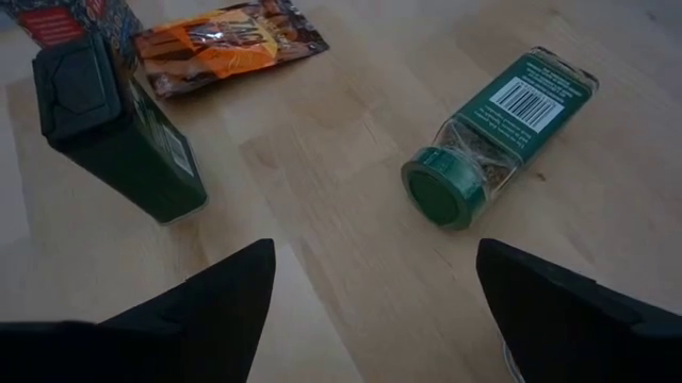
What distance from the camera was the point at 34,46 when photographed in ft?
0.899

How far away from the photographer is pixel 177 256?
0.191m

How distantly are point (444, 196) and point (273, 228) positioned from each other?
0.312 feet

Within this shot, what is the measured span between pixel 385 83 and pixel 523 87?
9.2 cm

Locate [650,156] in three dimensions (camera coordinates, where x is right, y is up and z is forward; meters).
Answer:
(0.187, 0.022, 0.207)

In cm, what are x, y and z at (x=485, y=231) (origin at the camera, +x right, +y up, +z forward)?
(7.9, -2.1, 19.0)

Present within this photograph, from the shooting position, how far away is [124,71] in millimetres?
155

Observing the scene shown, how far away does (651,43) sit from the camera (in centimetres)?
24.9

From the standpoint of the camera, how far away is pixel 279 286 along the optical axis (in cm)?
18.1

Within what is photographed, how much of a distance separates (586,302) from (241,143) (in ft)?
0.660

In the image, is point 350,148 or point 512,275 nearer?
point 512,275

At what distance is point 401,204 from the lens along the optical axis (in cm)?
20.0

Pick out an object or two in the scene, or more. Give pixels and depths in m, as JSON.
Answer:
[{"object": "green-lidded jar", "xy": [501, 132], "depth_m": 0.168}, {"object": "orange packet", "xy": [229, 44], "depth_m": 0.242}]

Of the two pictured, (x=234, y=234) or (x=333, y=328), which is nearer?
(x=333, y=328)

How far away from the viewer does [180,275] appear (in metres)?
0.186

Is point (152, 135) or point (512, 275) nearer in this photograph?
point (512, 275)

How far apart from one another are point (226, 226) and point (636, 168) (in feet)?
0.802

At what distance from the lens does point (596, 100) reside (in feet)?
0.747
